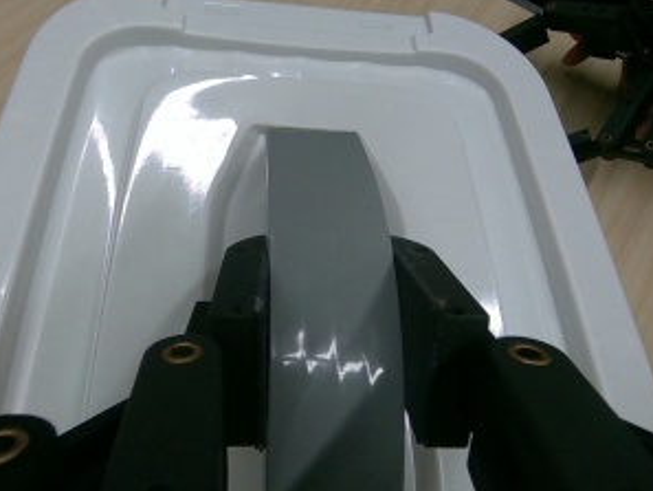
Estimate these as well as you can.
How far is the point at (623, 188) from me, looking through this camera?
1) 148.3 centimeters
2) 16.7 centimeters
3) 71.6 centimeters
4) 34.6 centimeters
4) 34.6 centimeters
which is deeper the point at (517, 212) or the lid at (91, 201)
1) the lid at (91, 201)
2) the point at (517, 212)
2) the point at (517, 212)
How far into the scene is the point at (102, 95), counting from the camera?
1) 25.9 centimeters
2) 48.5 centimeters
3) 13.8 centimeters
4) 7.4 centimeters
3) 13.8 centimeters
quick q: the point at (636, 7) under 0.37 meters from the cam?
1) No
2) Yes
2) Yes
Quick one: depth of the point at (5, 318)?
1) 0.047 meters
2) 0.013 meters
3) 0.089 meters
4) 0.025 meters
3) 0.089 meters
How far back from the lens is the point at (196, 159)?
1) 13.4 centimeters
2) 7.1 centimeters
1) 13.4 centimeters
